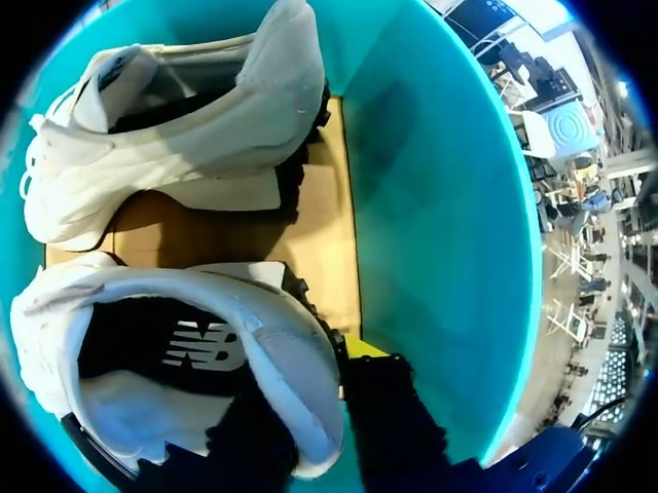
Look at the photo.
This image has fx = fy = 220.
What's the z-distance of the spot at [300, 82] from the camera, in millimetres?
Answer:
Maybe 62 millimetres.
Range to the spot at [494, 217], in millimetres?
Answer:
Close to 59 millimetres.
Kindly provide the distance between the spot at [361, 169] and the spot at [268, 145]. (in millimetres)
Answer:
Somewhere around 83 millimetres.
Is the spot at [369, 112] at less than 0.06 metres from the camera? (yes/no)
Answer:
no
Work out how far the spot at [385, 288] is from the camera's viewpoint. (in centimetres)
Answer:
I'd estimate 13.4 centimetres.
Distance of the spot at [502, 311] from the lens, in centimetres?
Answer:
It's 5.6 centimetres away.
